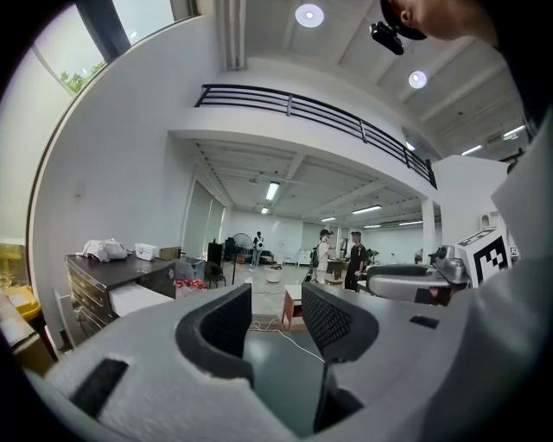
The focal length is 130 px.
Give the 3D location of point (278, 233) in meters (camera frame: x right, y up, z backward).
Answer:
(0.094, -0.537, -5.052)

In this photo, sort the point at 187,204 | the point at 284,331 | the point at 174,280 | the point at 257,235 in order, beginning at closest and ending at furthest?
the point at 174,280
the point at 284,331
the point at 187,204
the point at 257,235

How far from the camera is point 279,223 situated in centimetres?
508.4

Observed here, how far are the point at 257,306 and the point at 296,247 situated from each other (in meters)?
3.173

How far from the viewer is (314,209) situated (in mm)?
4869

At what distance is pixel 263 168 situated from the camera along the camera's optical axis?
2.844 m

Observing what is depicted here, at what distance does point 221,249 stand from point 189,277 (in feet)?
5.511

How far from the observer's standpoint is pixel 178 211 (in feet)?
6.899

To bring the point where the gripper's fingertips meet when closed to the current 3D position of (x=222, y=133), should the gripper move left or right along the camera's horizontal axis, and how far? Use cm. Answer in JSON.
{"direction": "left", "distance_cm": 71.5}

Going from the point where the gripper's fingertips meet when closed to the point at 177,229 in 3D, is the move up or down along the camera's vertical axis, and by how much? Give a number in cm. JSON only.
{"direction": "down", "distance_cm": 12.6}

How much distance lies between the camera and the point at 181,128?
1.337 metres

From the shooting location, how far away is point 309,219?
504.6 cm

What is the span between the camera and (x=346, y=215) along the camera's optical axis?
5.231 metres

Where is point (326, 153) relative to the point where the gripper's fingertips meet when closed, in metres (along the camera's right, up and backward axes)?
(0.694, 0.993, -1.541)

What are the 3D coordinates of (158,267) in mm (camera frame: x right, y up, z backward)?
(-725, -293, -615)

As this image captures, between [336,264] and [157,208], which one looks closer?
[157,208]

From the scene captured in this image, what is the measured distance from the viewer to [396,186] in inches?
81.97

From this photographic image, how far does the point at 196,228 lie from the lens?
3.238m

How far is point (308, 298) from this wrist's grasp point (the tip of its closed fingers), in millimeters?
28

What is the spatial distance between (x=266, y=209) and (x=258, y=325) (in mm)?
3971

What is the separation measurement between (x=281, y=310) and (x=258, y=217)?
11.393 ft

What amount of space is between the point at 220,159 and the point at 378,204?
4884 mm

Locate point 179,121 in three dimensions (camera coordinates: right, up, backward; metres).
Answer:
(-1.386, 1.415, -1.335)

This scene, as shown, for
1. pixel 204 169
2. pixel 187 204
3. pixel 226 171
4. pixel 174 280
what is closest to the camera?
pixel 174 280

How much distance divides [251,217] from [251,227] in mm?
405

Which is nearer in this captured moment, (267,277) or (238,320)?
(238,320)
